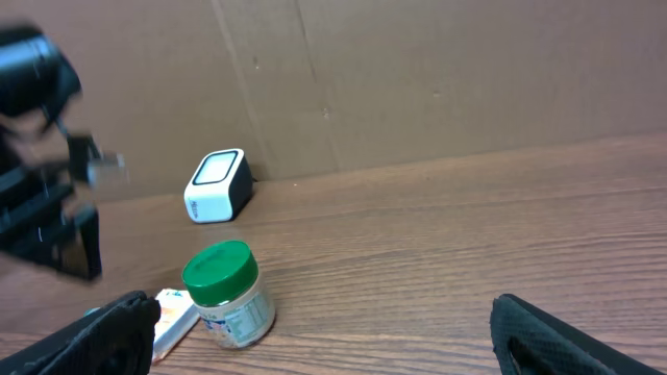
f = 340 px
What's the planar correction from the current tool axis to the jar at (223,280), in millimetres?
93mm to the left / 124mm down.
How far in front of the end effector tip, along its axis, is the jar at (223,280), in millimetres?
About 158mm.
